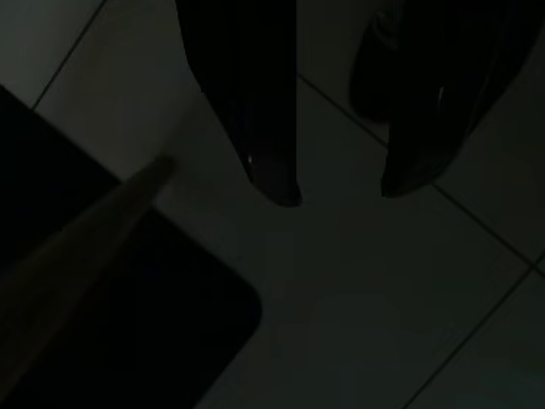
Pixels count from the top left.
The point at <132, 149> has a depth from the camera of 75.9 cm.
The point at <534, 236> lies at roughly 67.7 cm from the camera.
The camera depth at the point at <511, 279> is 68.3 cm.
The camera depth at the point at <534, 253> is 67.8 cm.
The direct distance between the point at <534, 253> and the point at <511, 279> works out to 4.1 cm.
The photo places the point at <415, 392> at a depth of 71.4 cm.
